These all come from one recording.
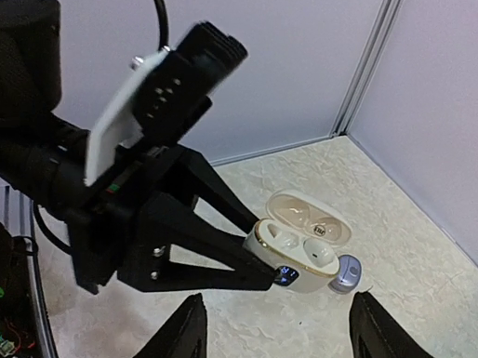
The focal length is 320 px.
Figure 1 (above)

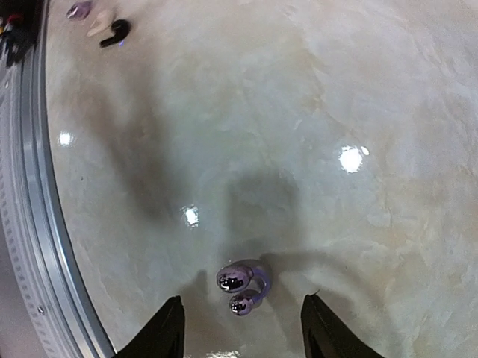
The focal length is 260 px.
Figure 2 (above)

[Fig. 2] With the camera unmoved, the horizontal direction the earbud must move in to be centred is right.
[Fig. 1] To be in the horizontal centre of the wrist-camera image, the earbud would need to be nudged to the left.
